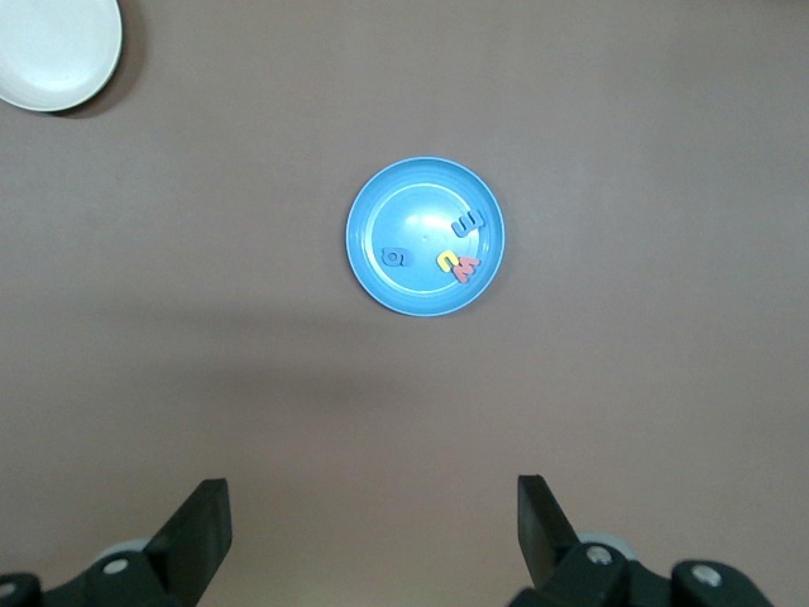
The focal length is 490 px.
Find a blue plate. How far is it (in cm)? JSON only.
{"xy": [425, 230], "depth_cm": 62.7}
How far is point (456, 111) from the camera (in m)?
0.616
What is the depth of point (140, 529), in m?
0.674
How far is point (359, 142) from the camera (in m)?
0.620
